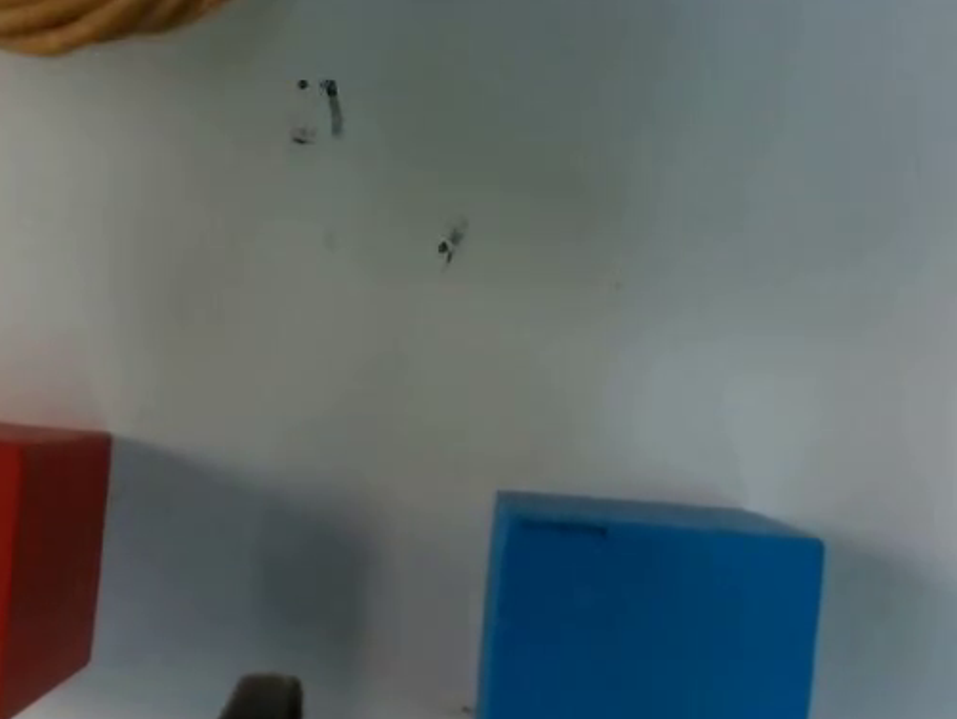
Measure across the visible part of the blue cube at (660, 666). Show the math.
Physical span ≈ 5.0 cm
Edge pixels: (484, 650), (812, 681)
Apparent span = √((812 − 484)² + (681 − 650)²) = 329 px
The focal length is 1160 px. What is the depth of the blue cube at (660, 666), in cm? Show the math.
Depth = focal length × physical span / apparent span = 1160 × 5.0 / 329 = 17.6 cm
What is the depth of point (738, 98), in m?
0.226
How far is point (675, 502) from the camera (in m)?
0.230
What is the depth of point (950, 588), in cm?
22.5
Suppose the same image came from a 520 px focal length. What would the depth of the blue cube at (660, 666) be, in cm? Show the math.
Depth = focal length × physical span / apparent span = 520 × 5.0 / 329 = 7.9 cm
